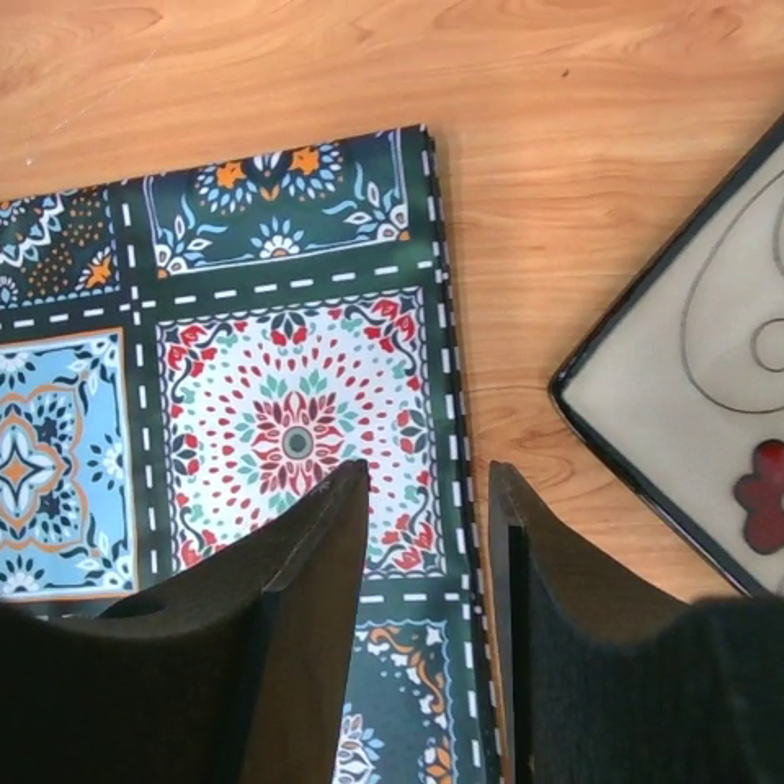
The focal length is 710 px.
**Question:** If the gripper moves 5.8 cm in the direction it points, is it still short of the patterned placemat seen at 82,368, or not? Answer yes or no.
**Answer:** yes

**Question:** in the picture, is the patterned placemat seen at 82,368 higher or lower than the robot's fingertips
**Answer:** higher

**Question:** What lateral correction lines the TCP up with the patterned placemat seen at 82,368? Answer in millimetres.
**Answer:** left: 140 mm

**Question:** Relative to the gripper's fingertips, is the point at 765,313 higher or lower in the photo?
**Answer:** higher

